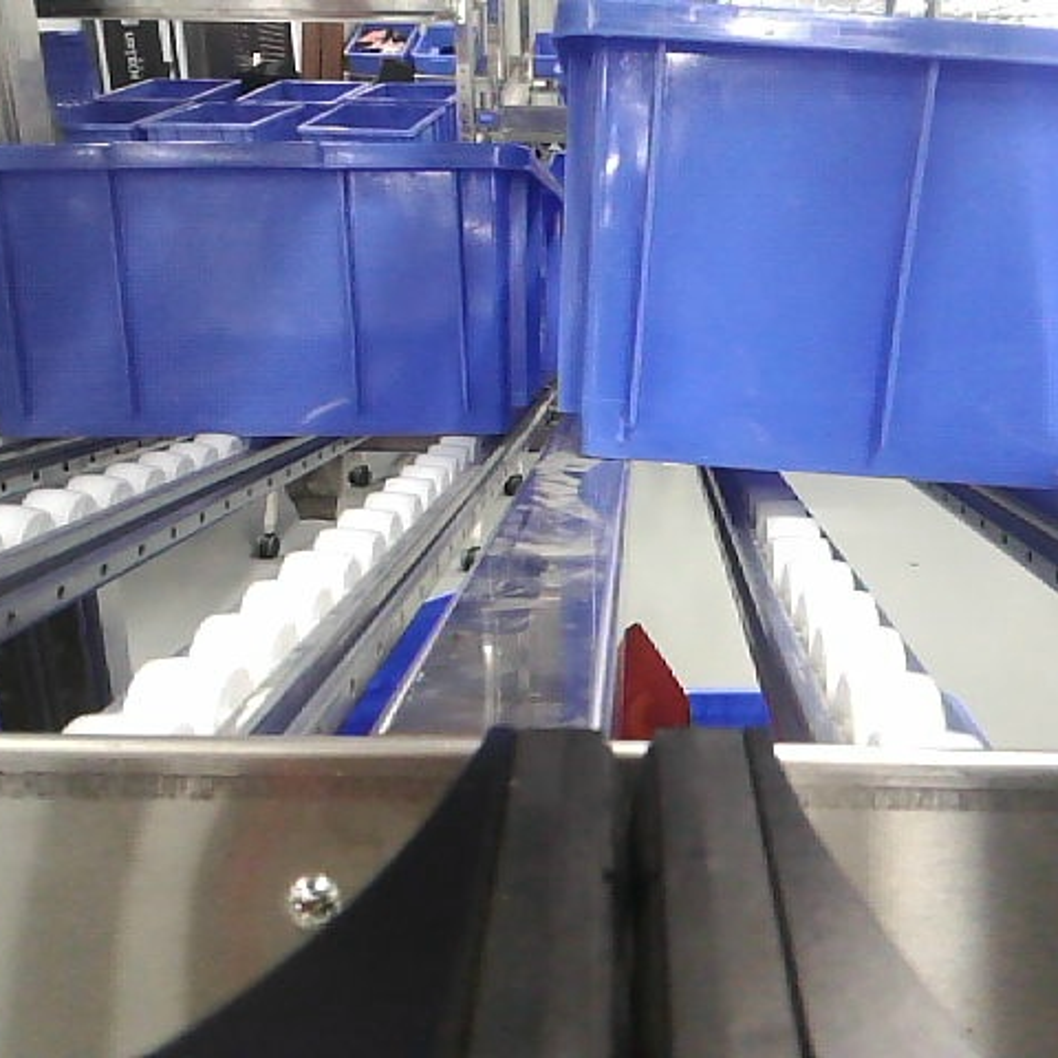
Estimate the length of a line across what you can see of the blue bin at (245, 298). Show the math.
Actual size ≈ 17.3 cm
Edges: (245, 144), (245, 433)
Size in the image = 433 − 144 = 289 px
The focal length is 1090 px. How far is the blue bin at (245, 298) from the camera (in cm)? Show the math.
Distance from the camera = focal length × actual size / size in the image = 1090 × 17.3 / 289 = 65.2 cm
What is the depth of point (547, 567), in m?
0.37
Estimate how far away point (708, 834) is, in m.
0.09
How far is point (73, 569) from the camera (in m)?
0.47
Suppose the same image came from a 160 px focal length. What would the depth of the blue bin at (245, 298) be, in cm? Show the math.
Distance from the camera = focal length × actual size / size in the image = 160 × 17.3 / 289 = 9.6 cm
